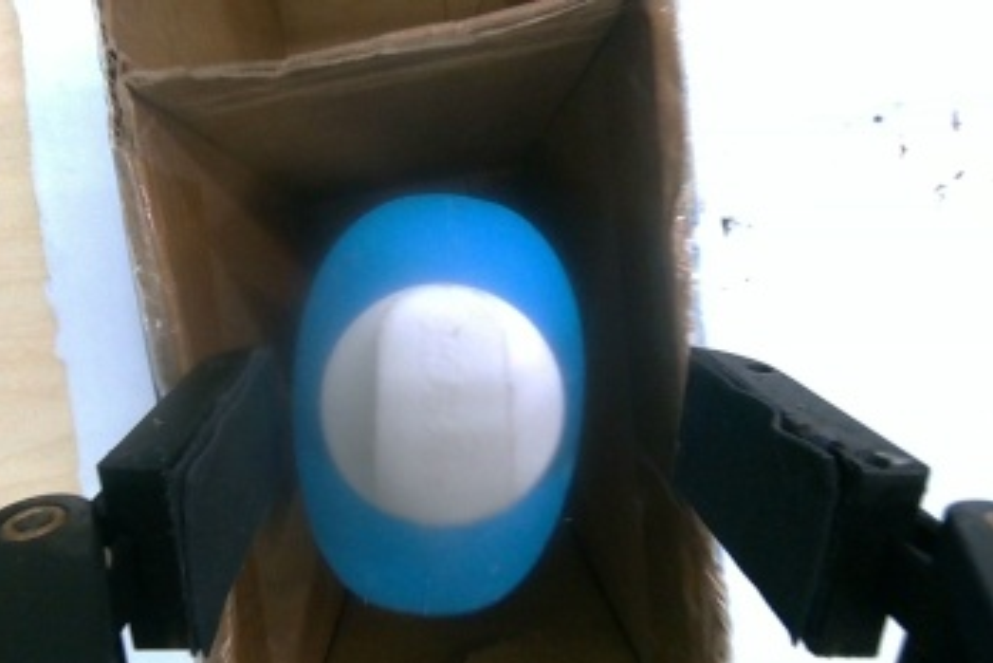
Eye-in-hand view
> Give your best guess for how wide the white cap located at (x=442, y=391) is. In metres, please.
Something like 0.031 metres.
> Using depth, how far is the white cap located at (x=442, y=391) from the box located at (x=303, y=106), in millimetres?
My estimate is 82 millimetres.
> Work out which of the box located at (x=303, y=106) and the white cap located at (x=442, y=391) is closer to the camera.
The white cap sits closer.
